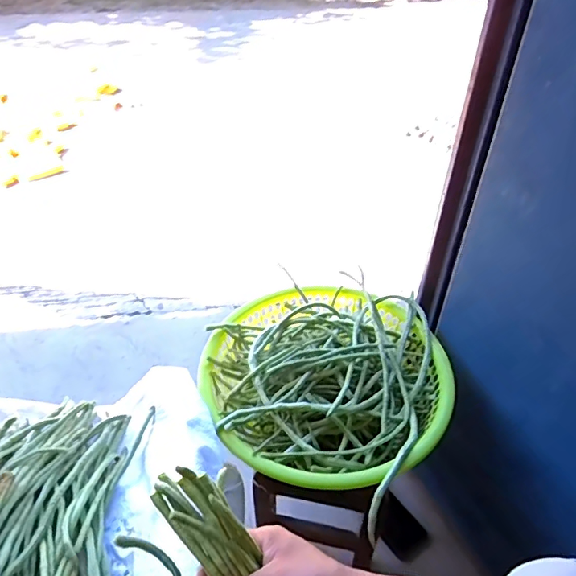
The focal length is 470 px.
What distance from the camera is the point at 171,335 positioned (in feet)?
4.00

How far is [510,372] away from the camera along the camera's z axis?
58.6 centimetres

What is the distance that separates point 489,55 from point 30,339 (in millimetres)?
1163

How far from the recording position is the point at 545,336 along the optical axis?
1.817 feet

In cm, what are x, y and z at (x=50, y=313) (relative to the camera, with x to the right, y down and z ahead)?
(-64.7, 6.9, 127.9)

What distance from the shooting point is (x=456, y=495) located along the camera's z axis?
783 millimetres

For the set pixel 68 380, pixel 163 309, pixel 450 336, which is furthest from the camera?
pixel 163 309

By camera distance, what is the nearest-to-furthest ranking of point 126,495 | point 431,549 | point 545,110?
point 545,110
point 126,495
point 431,549

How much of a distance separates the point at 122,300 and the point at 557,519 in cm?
111.8

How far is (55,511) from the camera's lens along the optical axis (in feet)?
1.61

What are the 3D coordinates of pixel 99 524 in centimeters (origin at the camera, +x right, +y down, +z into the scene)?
(-19.8, 24.8, 49.2)

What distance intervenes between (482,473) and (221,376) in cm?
40.8

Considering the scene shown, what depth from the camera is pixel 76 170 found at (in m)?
2.09

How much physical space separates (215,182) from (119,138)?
0.51m

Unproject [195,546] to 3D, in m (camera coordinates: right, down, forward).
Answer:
(-0.067, 0.186, 0.338)

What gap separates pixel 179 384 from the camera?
2.000 ft

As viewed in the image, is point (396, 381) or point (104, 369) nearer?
point (396, 381)

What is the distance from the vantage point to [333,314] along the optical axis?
760 mm

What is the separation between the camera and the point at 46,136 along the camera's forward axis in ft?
8.18

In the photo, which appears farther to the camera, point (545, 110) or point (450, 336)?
point (450, 336)

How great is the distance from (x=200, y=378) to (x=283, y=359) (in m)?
0.12

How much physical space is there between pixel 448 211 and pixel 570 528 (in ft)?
1.39

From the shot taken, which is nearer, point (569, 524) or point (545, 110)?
point (545, 110)
